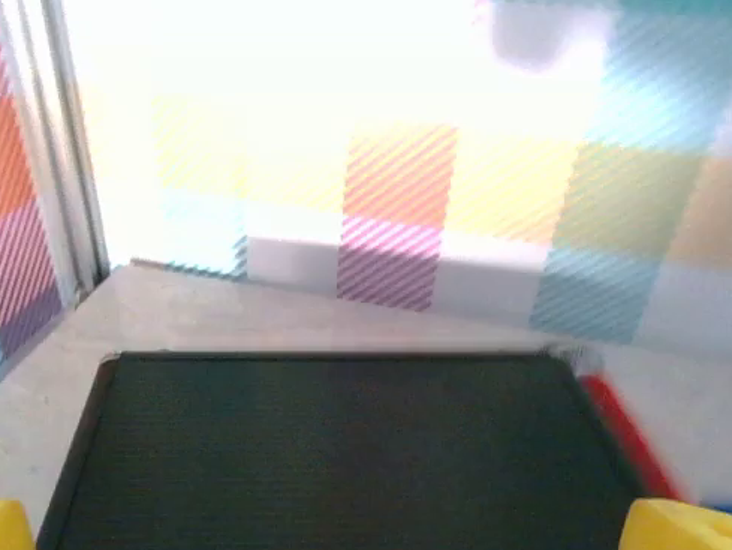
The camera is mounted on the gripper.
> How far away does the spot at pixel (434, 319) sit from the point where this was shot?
52.4 centimetres
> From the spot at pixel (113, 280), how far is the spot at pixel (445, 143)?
32.1 centimetres
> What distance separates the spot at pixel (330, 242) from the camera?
52.8 centimetres
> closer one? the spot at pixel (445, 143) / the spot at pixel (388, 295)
the spot at pixel (445, 143)
